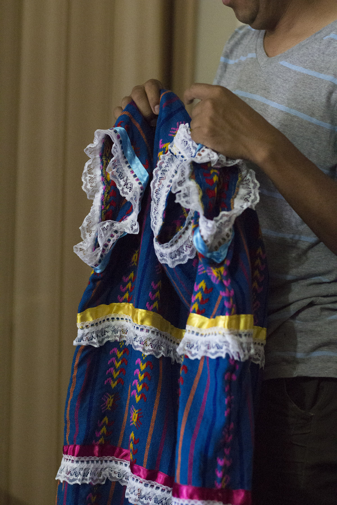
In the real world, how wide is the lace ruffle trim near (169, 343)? roughly 3.5 cm
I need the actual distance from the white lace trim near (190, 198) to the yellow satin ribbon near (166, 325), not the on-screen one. roughly 21.7 cm
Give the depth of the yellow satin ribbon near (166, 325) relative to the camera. roughly 90.9 cm
